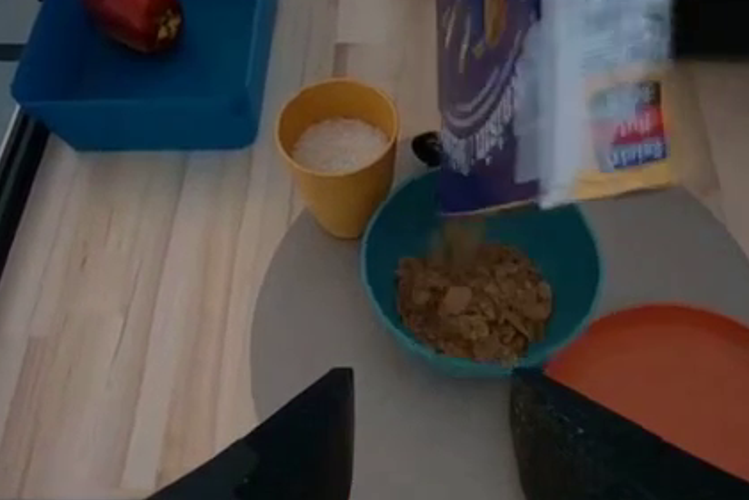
Prompt: how long the cup seen at x=344, y=196 is?
Response: It measures roughly 111 mm.

Prompt: Between the teal bowl seen at x=547, y=232 and the cup seen at x=344, y=196, what's the distance?
Response: I get 140 mm.

Prompt: Tell me how far into the scene the teal bowl seen at x=547, y=232 sits, measured from the camera.
Response: The teal bowl seen at x=547, y=232 sits about 394 mm away.

